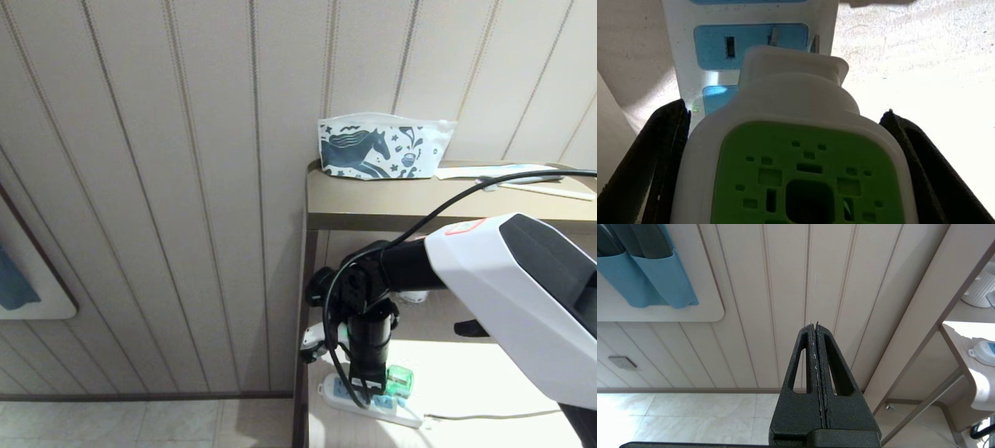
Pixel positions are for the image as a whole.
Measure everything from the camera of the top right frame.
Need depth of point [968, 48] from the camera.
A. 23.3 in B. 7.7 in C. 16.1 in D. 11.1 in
B.

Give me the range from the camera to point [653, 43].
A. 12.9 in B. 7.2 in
B.

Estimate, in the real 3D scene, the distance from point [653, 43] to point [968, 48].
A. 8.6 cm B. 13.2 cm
B.

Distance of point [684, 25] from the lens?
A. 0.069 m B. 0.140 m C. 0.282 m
B.

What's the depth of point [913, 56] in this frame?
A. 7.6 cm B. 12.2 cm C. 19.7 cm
C.

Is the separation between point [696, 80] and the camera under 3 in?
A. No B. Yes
A.

